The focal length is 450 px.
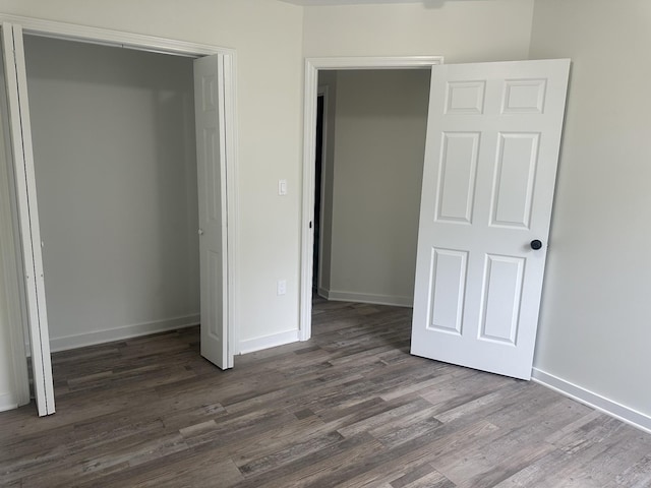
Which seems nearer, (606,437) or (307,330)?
(606,437)

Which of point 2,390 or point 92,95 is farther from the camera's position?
point 92,95

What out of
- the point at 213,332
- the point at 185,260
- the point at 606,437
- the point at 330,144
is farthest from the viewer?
the point at 330,144

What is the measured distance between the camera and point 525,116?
2.79 metres

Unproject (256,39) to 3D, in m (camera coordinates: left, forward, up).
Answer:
(0.46, 3.03, 1.39)

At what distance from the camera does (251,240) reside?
3.25 metres

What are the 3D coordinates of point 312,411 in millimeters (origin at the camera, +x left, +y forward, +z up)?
(74, 2607, -977)

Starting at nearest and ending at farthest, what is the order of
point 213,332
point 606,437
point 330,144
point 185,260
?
1. point 606,437
2. point 213,332
3. point 185,260
4. point 330,144

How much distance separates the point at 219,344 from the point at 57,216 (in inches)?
58.4

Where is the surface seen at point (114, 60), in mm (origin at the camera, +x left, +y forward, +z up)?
(1528, 3234, 1329)

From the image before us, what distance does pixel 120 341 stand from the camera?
138 inches

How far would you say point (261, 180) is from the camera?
3205 millimetres

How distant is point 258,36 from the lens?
9.94ft

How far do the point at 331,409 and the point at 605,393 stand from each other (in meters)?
1.65

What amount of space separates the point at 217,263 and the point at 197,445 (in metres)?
1.17

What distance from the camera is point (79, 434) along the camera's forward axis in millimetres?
2328

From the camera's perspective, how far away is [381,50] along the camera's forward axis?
10.3ft

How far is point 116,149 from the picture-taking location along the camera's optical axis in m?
3.35

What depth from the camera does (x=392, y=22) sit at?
311 cm

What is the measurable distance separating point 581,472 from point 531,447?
0.78ft

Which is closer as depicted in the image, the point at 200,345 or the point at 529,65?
the point at 529,65

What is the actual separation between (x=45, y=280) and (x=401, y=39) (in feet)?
10.0

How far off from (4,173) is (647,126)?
135 inches
